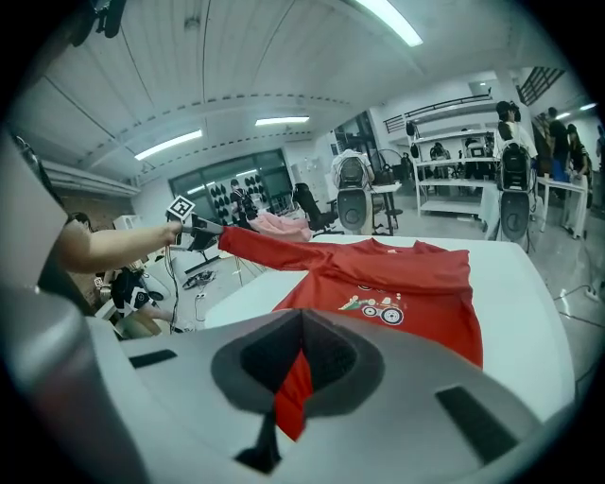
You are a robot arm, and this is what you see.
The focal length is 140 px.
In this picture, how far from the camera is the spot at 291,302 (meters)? 0.312
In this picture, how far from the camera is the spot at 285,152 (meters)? 4.129
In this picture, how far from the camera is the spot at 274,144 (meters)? 4.034
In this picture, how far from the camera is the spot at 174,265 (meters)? 2.944
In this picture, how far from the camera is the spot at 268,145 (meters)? 3.959
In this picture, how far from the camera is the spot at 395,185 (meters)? 1.858
